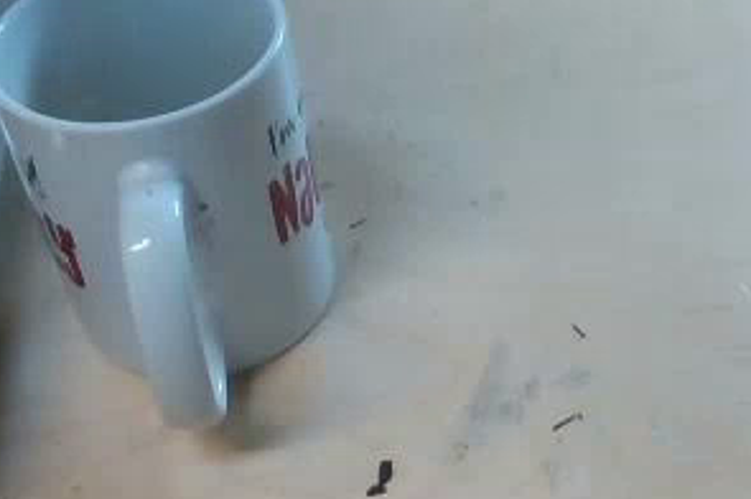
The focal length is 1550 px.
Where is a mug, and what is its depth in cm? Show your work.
Position in the image: (255, 245)
Endpoints: (33, 219), (312, 159)
Size in pixels = sqrt((312 - 33)^2 + (219 - 159)^2) = 285 px
Physical size: about 7.9 cm
Distance from the camera = focal length * physical size / size in pixels = 1550 * 7.9 / 285 = 43.0 cm
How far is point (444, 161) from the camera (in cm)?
52.8
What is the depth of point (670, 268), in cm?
48.6
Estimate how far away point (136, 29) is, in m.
0.458
